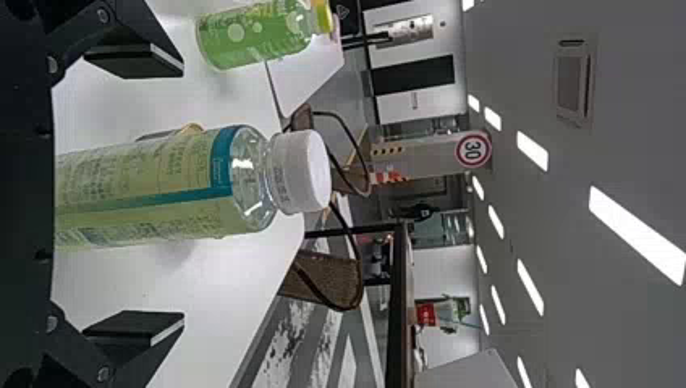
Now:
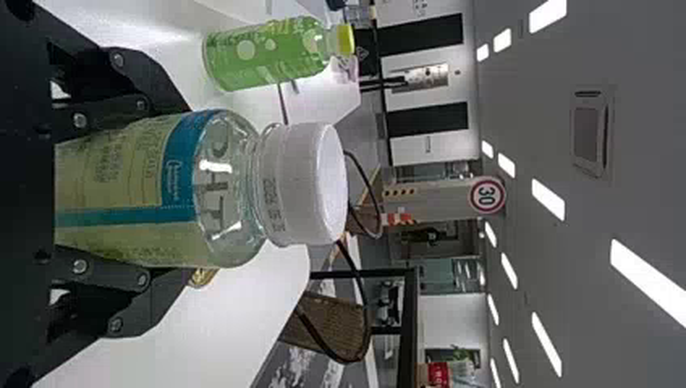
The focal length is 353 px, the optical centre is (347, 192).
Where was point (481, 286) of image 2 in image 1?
[470, 238]
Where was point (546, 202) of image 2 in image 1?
[530, 154]
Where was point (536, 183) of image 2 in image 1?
[521, 135]
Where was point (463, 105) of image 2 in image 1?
[449, 59]
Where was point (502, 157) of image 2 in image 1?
[488, 111]
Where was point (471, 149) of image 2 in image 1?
[458, 104]
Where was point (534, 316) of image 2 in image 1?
[519, 262]
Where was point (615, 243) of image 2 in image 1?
[593, 189]
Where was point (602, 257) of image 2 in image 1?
[582, 204]
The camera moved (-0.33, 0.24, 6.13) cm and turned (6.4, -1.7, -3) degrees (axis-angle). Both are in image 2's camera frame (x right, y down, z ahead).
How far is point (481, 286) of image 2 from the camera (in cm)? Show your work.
Same point in image 1: (470, 238)
Lens distortion: small
Corrected for the turn = (470, 238) rotated by (-6.4, 1.7, 3) degrees = (481, 287)
Shift in y = 287 - 286 = 1 px, too small to triangulate
Depth by eye ≈ 940.8 cm
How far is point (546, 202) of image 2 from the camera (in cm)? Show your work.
Same point in image 1: (530, 154)
Lens distortion: small
Corrected for the turn = (530, 154) rotated by (-6.4, 1.7, 3) degrees = (543, 203)
Shift in x = 543 - 546 = -3 px, too small to triangulate
Depth by eye ≈ 476.4 cm
